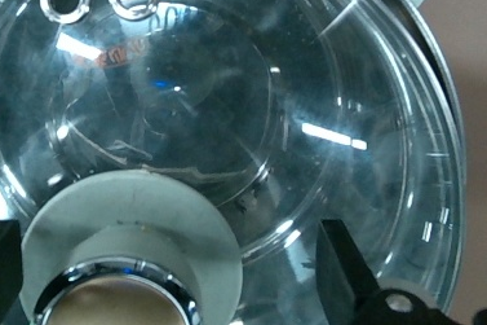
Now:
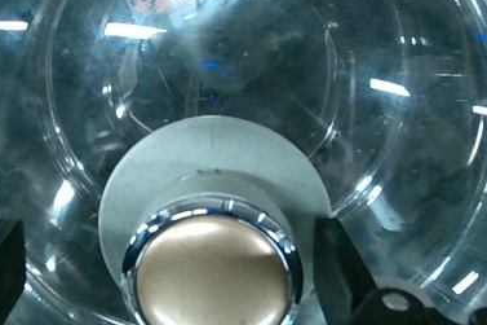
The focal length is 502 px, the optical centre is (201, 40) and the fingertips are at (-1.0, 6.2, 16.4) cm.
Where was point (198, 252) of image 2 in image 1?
[105, 310]
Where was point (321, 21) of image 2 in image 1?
[263, 63]
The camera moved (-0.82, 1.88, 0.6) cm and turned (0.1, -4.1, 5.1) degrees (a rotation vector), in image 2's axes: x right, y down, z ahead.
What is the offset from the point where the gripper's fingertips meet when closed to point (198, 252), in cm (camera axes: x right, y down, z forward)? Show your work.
Same point in image 1: (105, 310)
Lens distortion: small
Without the rotation = (105, 310) rotated by (-0.1, 4.1, -5.1) degrees = (166, 314)
Parallax in y = 314 - 252 = 62 px
Pixels from centre = 314 - 40 = 274 px
Depth = (focal length * move down - pixels from centre * move ahead) / parallax = (502 * 1.88 - 274 * 0.6) / 62 = (943.76 - 164.4) / 62 = 779.36 / 62 = 12.6 cm
Right of the camera = (x - centre x) * depth / focal length = (198 - 201) * 12.6 / 502 = -0.1 cm
Down from the camera = (y - centre y) * depth / focal length = (252 - 40) * 12.6 / 502 = 5.3 cm
From the fingertips = (right, down, depth) - fingertips = (-0.1, 5.3, 12.6) - (-1.0, 6.2, 16.4) = (0.9, -0.9, -3.8) cm
Between the fingers? maybe
